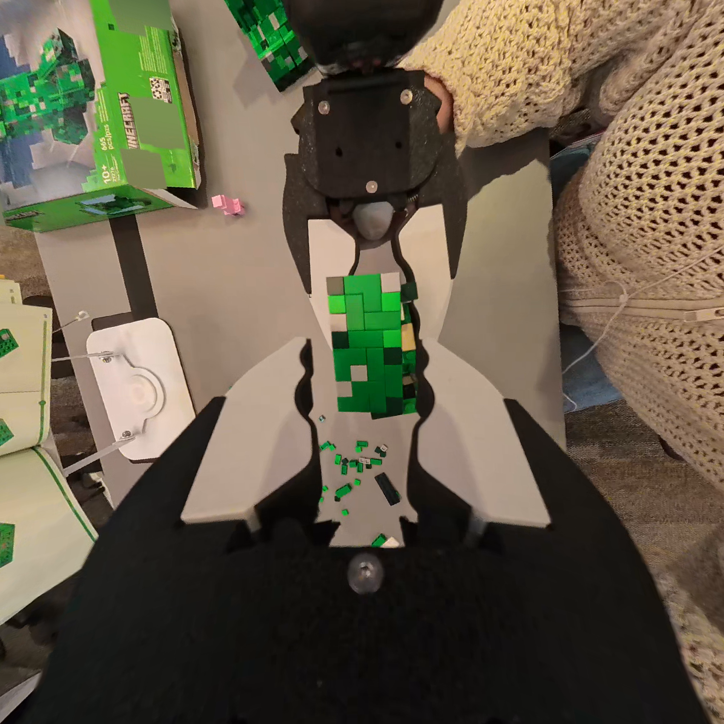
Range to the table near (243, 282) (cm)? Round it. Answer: From the viewpoint of this photo, the table near (243, 282) is 44 cm away.
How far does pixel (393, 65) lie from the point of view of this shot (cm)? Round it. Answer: The camera sees pixel (393, 65) at a depth of 14 cm.
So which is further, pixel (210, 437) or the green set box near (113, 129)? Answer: Checking pixel (210, 437) against the green set box near (113, 129), the farther from the camera turns out to be the green set box near (113, 129).
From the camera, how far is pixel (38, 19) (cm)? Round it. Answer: Along the camera's viewing axis, pixel (38, 19) is 35 cm out.
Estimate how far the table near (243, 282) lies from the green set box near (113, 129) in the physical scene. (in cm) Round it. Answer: The direct distance between the green set box near (113, 129) and the table near (243, 282) works out to 21 cm.
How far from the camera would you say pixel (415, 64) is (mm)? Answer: From the viewpoint of this photo, pixel (415, 64) is 217 mm away.
